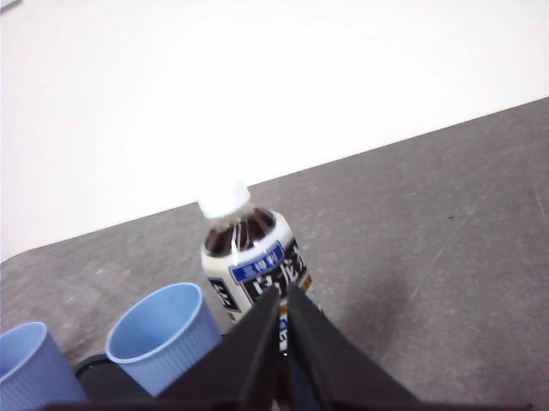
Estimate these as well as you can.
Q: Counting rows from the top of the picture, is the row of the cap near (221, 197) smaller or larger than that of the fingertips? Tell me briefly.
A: The row number is smaller for the cap near (221, 197).
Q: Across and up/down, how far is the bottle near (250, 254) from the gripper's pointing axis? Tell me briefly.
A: Shift 18 mm left and 35 mm down.
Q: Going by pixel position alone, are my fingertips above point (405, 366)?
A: Yes.
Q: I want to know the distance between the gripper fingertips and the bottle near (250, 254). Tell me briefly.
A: roughly 100 mm
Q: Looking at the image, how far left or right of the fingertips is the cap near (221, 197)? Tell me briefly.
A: 35 mm left, roughly.
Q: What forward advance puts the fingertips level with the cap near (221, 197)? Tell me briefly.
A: About 107 mm, forward only.
